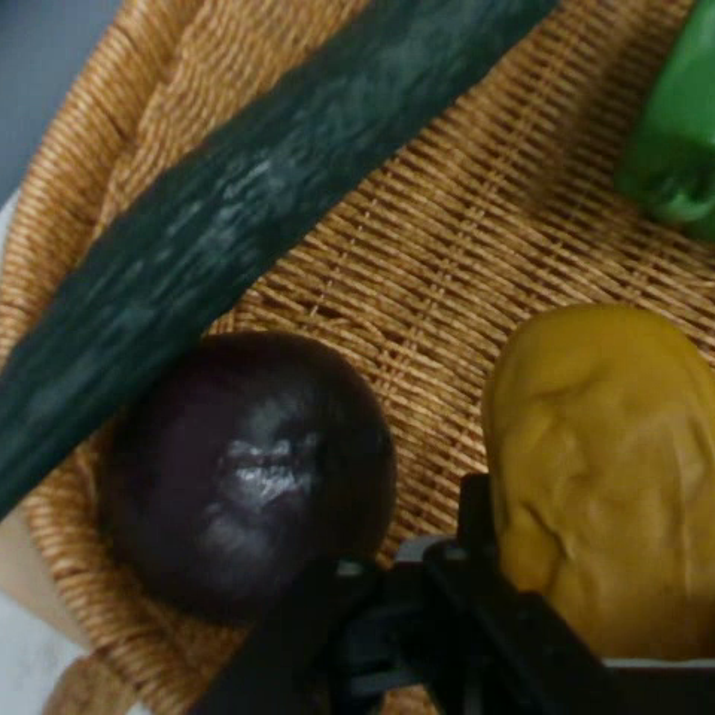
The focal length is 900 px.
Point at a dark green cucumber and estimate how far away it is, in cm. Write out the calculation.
Position in the image: (224, 215)
Opposite edges: (170, 172), (263, 272)
Apparent span = √((263 - 170)² + (272 - 172)²) = 137 px
Actual span ≈ 3.4 cm
Distance from the camera = focal length × actual span / apparent span = 900 × 3.4 / 137 = 22.3 cm
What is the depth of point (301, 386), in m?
0.25
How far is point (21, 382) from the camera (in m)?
0.22
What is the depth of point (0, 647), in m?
0.29
